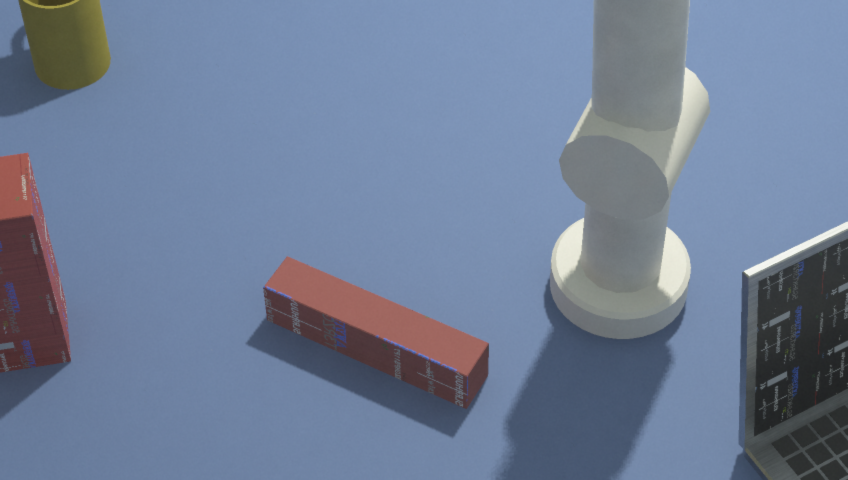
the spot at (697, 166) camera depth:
1.70 m
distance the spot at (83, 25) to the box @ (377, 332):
0.43 m
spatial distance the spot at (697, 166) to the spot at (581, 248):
0.19 m
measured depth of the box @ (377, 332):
1.52 m
